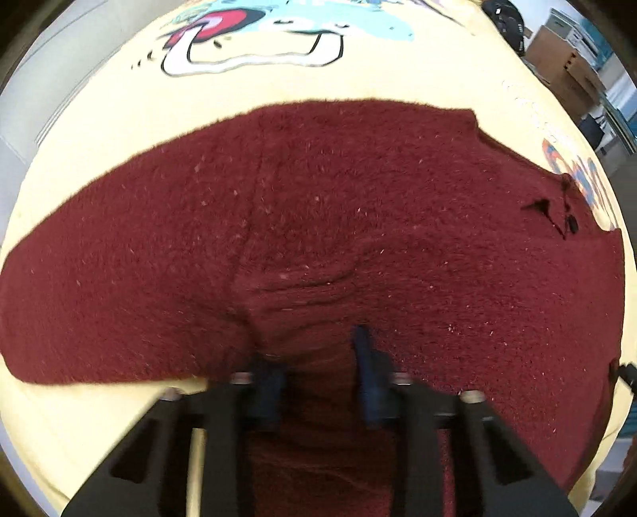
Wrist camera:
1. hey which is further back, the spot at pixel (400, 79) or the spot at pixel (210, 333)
the spot at pixel (400, 79)
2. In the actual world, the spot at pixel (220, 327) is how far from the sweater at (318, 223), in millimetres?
roughly 63 mm
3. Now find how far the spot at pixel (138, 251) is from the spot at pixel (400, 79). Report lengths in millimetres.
roughly 254 mm
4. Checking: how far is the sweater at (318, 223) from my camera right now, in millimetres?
roughly 109 mm
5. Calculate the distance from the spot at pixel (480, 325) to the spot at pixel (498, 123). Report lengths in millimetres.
roughly 225 mm
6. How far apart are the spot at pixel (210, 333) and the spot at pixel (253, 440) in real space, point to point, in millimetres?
roughly 52 mm
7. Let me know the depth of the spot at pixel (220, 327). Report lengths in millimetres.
roughly 98 mm
